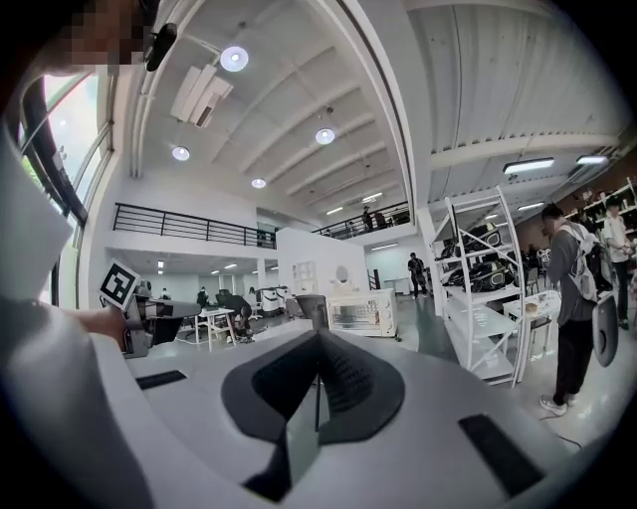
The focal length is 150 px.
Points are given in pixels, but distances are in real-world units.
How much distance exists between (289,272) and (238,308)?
298.1cm

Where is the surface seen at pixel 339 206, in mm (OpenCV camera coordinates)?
(1245, -3102, 8956)

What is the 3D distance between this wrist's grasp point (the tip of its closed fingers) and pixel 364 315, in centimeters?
84.0

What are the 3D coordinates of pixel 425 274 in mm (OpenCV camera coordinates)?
(4220, 734, 5269)

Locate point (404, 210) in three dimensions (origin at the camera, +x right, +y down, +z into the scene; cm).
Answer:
(348.0, -190.2, 555.5)

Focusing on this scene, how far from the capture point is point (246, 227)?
585.4 centimetres

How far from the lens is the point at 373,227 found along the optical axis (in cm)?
629.9

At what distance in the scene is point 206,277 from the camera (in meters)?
7.026

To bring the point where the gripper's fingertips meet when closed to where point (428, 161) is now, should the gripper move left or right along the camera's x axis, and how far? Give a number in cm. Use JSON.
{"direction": "right", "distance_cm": 134.9}

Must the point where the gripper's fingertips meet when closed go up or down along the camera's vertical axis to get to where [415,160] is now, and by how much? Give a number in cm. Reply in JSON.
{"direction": "up", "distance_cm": 120.2}

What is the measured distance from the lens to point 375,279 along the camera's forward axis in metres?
5.518

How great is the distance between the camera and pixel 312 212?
922.3 cm

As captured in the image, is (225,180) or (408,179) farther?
(225,180)

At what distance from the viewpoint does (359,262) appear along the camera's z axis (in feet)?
15.081

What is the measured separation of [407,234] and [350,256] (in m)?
2.424

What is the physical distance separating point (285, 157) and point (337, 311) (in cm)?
667.6

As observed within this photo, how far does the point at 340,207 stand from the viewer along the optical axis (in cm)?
900.2

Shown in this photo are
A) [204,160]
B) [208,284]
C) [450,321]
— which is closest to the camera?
[450,321]

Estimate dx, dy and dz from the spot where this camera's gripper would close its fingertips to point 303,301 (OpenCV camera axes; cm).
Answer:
(-19.6, 50.0, 168.1)

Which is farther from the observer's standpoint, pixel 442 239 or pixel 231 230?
pixel 231 230

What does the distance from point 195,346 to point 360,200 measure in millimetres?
9382

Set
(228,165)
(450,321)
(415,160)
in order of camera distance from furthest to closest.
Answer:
(228,165), (450,321), (415,160)

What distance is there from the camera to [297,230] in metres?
6.000

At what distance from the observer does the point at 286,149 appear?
16.999 ft

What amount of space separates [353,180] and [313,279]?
17.833 feet

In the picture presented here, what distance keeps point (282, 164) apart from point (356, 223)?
4255 mm

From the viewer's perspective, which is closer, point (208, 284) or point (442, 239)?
point (442, 239)
